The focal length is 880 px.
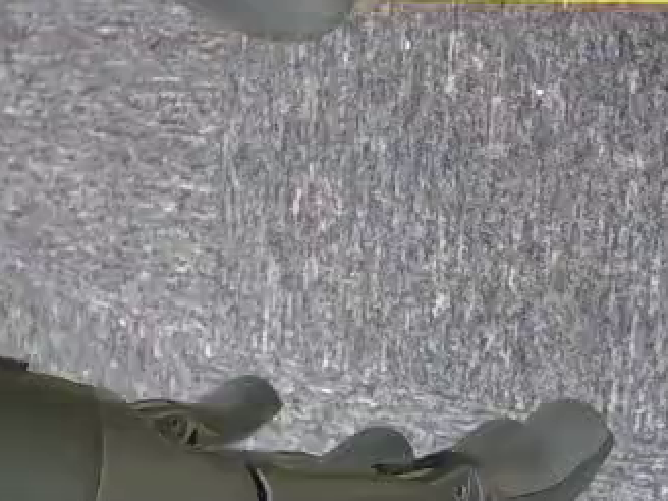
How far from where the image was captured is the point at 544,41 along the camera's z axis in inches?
23.60

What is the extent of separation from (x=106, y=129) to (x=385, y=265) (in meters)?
0.295

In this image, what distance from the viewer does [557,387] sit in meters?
0.628

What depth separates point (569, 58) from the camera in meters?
0.593

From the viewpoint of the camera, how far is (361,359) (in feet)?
2.305

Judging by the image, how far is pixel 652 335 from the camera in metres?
0.590

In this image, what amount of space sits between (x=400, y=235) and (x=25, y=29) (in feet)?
1.376

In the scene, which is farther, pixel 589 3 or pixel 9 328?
pixel 9 328

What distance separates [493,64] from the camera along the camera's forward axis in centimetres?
62.0

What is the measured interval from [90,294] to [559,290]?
0.439 m

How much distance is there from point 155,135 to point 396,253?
24.6 cm

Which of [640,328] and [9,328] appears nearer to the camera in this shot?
[640,328]

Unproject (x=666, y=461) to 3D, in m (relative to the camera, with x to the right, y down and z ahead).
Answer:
(0.228, 0.144, 0.599)

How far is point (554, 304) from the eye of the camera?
62.1 cm

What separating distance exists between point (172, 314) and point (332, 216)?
18.8 cm

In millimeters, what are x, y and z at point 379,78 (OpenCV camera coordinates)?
(35, -131, 663)

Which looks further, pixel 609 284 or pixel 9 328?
pixel 9 328

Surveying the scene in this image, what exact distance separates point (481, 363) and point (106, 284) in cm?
36.2

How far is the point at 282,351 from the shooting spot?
737mm

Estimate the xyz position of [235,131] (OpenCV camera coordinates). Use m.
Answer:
(-0.081, -0.099, 0.732)

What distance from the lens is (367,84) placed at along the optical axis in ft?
2.193
